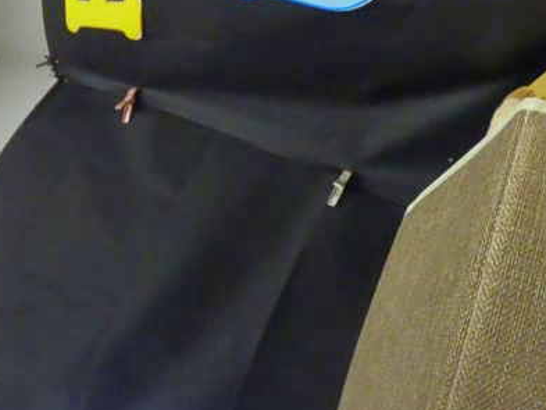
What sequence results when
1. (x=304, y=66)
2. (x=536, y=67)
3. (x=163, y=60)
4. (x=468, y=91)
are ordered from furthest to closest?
(x=163, y=60) > (x=304, y=66) > (x=468, y=91) > (x=536, y=67)

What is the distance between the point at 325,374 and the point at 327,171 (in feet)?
2.026

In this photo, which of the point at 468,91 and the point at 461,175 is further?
the point at 468,91

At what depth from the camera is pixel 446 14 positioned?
76.6 cm

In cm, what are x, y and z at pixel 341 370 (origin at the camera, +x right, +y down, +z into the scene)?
(15.3, 46.3, 105.2)

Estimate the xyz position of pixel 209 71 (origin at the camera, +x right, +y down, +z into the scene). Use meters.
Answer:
(-0.203, -0.404, 1.178)

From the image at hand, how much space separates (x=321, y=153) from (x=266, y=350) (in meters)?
0.599

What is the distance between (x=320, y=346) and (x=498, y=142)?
98.5cm

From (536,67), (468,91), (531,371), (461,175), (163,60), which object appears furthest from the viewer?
(163,60)

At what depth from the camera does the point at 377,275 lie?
115.1 cm

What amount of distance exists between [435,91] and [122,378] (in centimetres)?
107.4

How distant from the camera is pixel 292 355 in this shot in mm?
1076

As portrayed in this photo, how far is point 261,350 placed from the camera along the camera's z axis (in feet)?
3.553

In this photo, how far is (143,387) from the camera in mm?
1043

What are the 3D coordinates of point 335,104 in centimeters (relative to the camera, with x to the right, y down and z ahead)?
(14.0, -29.5, 116.2)

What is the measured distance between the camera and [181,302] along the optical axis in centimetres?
112.9

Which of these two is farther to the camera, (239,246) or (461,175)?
(239,246)

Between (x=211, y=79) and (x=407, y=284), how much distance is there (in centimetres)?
109.1

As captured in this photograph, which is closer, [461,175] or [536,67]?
[461,175]

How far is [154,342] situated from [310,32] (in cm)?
87.7

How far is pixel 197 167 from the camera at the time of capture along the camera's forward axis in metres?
1.276

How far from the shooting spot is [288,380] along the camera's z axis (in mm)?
1049

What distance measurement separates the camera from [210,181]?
1.261m
